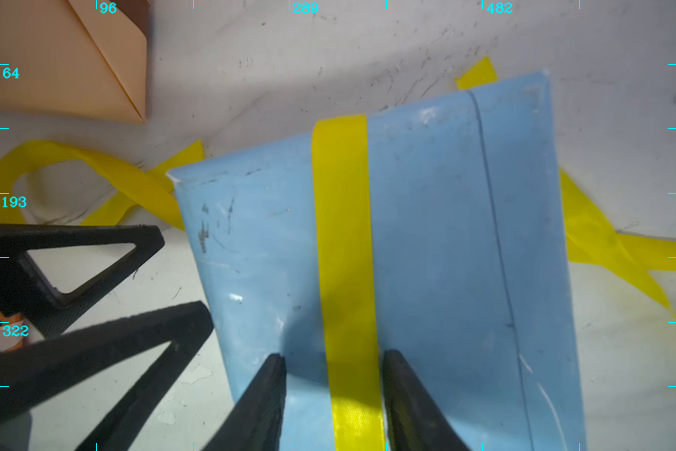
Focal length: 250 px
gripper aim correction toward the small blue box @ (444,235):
Right 1.4 in, up 1.8 in
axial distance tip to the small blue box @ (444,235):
0.4 in
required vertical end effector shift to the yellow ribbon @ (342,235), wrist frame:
Up 1.8 in
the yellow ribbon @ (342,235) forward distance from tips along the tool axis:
0.6 in
